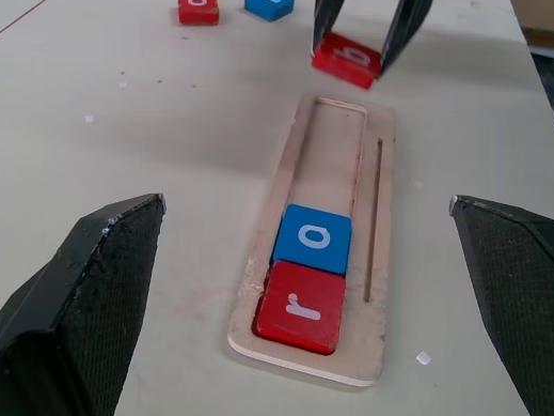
The wooden tray and the blue block at (314, 239) differ in depth, and the closer of them is the blue block.
The true width of the wooden tray is 0.059 m.
The distance of the wooden tray at (335, 169) from the blue block at (314, 239) is about 0.051 m.
From the image, the width of the blue block at (314, 239) is estimated at 0.032 m.
